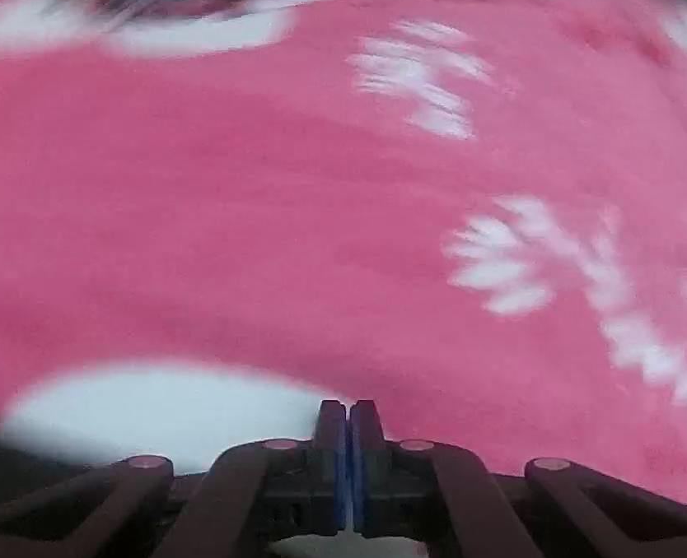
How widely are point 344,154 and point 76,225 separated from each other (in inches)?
4.34

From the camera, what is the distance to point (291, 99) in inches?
10.93

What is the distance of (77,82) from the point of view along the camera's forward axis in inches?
10.62

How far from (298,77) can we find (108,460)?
217 mm

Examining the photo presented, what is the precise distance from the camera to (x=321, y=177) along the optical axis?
0.23m

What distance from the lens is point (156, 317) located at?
0.572 feet

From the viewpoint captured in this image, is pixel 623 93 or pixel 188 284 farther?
pixel 623 93

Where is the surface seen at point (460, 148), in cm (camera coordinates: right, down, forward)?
(5.2, -5.8, 26.6)

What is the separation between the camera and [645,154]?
0.971ft

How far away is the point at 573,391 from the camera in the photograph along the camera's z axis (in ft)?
0.57

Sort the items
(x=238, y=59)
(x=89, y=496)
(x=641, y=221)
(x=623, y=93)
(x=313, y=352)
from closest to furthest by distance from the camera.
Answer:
(x=89, y=496)
(x=313, y=352)
(x=641, y=221)
(x=238, y=59)
(x=623, y=93)

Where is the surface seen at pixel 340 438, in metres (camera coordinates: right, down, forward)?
(-0.001, 0.029, 0.109)

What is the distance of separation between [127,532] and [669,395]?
0.17 metres

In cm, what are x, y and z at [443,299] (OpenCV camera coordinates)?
(3.2, 0.7, 19.5)

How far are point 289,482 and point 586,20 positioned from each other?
50.8 centimetres

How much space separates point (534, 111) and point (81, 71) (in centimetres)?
23.5

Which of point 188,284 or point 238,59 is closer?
point 188,284

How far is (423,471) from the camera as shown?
0.10 meters

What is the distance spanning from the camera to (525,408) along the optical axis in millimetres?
168

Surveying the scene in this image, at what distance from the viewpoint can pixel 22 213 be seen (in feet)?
0.65

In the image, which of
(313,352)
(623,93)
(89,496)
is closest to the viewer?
(89,496)

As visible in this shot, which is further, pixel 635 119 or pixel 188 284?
pixel 635 119

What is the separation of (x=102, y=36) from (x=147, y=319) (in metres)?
0.22
